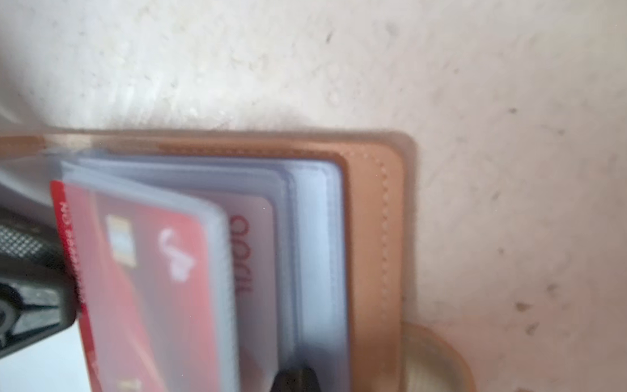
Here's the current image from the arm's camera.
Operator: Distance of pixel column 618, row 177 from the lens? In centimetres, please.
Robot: 6.9
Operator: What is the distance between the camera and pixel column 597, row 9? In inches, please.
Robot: 2.4
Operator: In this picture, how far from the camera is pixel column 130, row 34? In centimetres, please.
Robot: 8.7
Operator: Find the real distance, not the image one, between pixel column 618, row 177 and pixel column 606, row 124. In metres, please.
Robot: 0.009
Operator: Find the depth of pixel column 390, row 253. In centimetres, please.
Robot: 8.4
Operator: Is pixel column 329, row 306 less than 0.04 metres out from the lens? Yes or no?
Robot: no
